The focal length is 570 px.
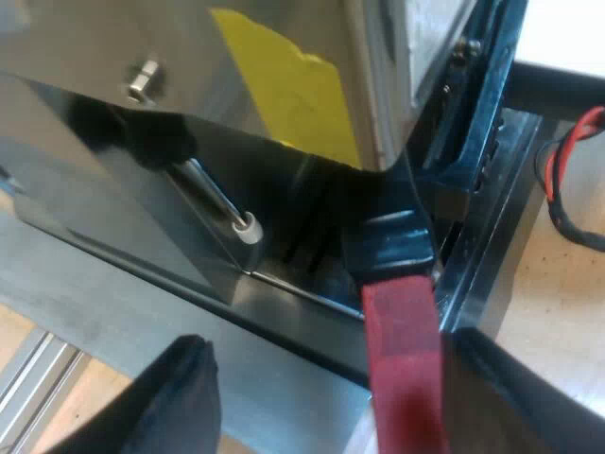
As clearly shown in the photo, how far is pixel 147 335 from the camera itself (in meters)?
0.319

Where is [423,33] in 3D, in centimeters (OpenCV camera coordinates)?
(2.3, -4.2, 11.7)

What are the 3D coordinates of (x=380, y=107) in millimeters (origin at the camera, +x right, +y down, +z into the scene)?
(14, -27, 115)

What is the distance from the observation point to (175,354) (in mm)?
105

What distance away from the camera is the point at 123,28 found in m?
0.128

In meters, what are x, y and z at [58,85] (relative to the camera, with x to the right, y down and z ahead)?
(-0.074, -0.046, 0.170)

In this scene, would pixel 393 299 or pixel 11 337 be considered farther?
pixel 11 337

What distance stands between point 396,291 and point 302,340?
158 mm

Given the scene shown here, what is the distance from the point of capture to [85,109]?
196 millimetres

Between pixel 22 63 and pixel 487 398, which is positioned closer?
pixel 487 398

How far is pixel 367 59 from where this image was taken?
0.104m

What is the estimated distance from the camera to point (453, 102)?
0.651ft

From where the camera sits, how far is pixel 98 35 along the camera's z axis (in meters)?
0.136

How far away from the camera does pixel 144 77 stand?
14.2 cm

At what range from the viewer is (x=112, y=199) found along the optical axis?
24.8 centimetres

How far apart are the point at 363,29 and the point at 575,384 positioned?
0.278 m

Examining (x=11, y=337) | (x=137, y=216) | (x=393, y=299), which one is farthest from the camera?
(x=11, y=337)

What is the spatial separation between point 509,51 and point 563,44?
1.8 cm

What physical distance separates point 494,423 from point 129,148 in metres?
0.167

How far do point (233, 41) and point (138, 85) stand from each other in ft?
0.142

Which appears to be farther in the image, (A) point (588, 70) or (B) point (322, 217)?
(B) point (322, 217)

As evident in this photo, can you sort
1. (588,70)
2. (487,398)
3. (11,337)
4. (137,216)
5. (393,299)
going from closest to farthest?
(487,398) → (393,299) → (588,70) → (137,216) → (11,337)
